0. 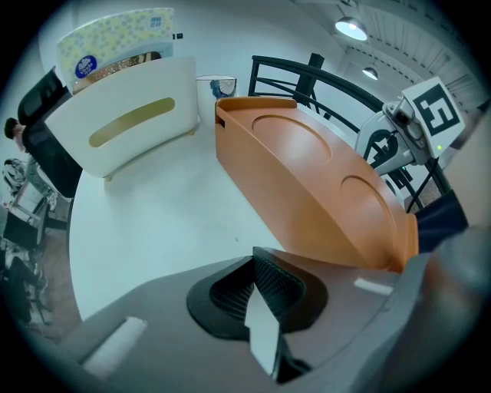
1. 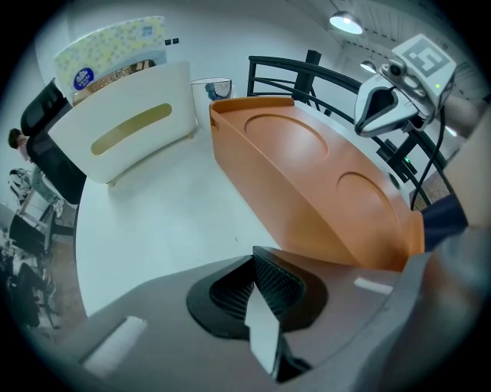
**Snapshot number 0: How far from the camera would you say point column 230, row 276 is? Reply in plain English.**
Its depth is about 2.7 inches.

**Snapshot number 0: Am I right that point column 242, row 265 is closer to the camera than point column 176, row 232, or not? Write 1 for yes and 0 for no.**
1

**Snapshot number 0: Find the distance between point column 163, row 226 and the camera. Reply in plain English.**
I'd estimate 6.2 inches.

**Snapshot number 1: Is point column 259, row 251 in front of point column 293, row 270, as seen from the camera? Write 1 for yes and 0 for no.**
0

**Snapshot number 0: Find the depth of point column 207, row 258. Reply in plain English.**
Estimated at 5.8 inches.

